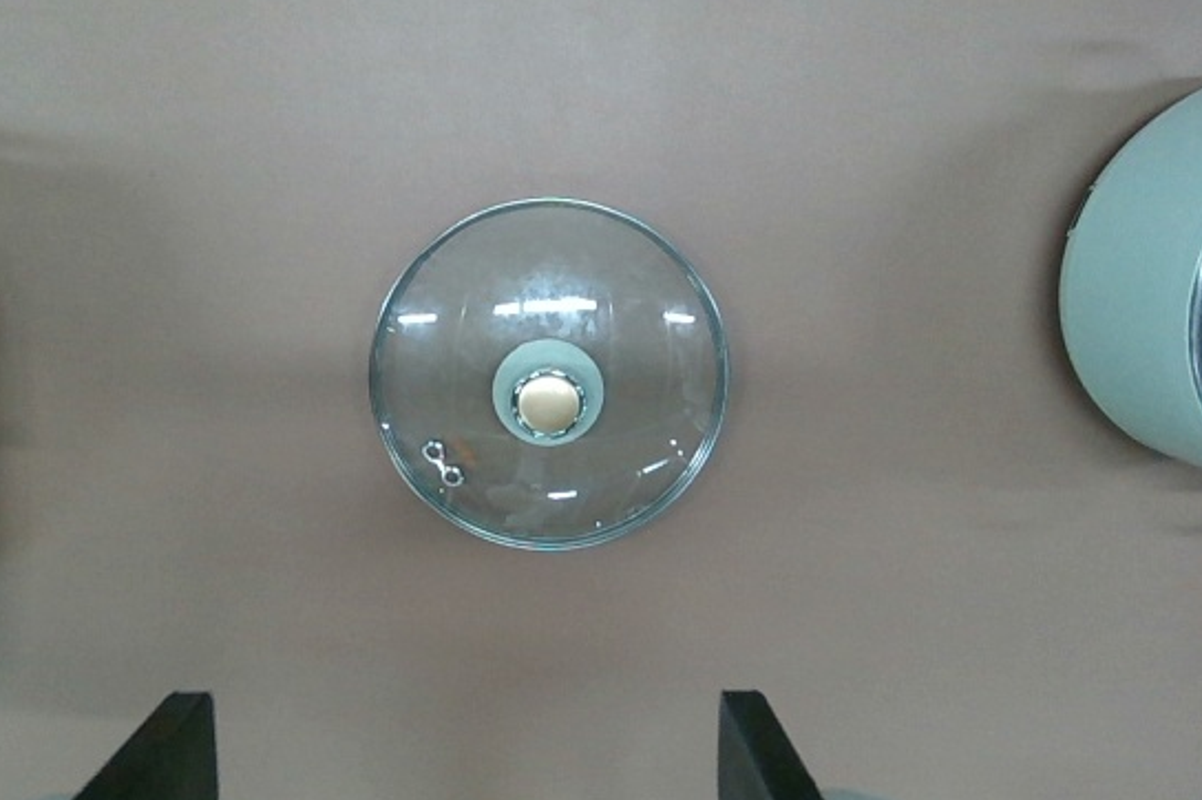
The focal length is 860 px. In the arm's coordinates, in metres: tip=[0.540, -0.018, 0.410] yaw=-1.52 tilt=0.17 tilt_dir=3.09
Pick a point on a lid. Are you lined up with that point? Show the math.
Lid: at (549, 356)
Going straight down, the gripper lands at: (518, 322)
Offset right in the picture ≈ 0.020 m
Offset up in the picture ≈ -0.016 m
Picture right, in the arm's axes = (cos(yaw), sin(yaw)) = (cos(-1.52), sin(-1.52)) = (0.051, -0.999)
Picture up, in the arm's axes = (-sin(yaw), cos(yaw)) = (0.999, 0.051)
Move = offset right · picture right + offset up · picture up = 0.020 · (0.051, -0.999) + (-0.016) · (0.999, 0.051) = (-0.015, -0.021) m
Target = tip + move = (0.540, -0.018) + (-0.015, -0.021) = (0.525, -0.039) m
Distance to move = √((-0.015)² + (-0.021)²) = 0.026 m
Lined up (within 0.02 m)? 0.026 ≥ 0.02, so no
